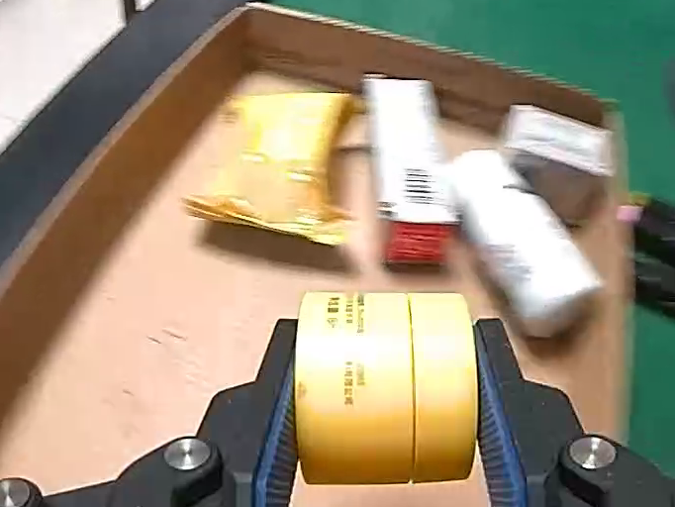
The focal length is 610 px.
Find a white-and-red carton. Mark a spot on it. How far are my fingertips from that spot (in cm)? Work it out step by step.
Where the fingertips would meet: at (387, 336), depth ≈ 13.1 cm
White-and-red carton: at (410, 164), depth ≈ 25.2 cm
Ahead = object depth - fingertip depth = 25.2 - 13.1 = 12.1 cm
Right of the fingertips ≈ 0.9 cm
Down from the fingertips ≈ -4.0 cm
Total distance = √(ahead² + right² + down²) = √(12.1² + 0.9² + (-4.0)²) = 12.8 cm
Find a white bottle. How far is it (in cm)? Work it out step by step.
Position in the image: (526, 245)
Opposite edges: (478, 265), (555, 215)
Size in the image = √((555 - 478)² + (265 - 215)²) = 92 px
Actual size ≈ 3.7 cm
Depth = focal length × actual size / size in the image = 610 × 3.7 / 92 = 24.5 cm
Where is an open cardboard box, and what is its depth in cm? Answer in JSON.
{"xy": [16, 334], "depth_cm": 18.3}
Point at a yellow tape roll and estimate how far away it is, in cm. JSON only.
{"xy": [386, 387], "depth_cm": 10.0}
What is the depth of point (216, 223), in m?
0.26
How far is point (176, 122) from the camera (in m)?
0.27
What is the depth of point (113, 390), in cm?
19.6
